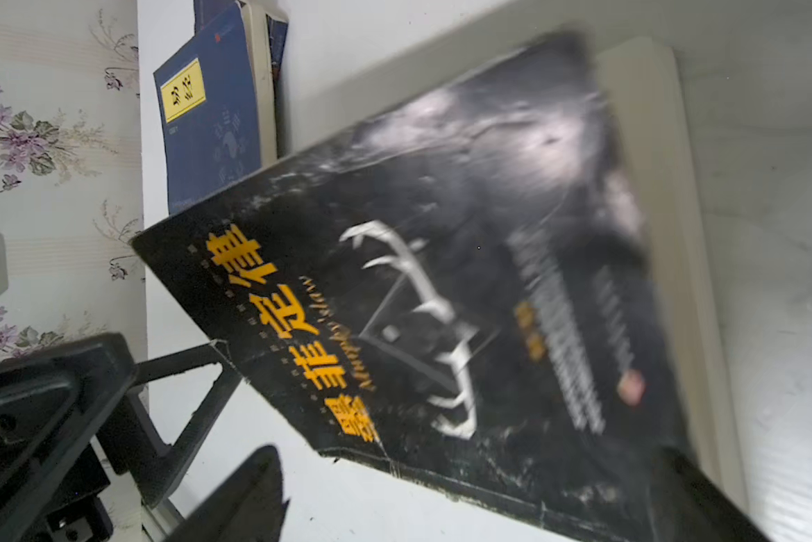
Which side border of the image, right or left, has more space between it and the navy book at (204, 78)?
Right

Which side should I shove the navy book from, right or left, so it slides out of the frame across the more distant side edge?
Left

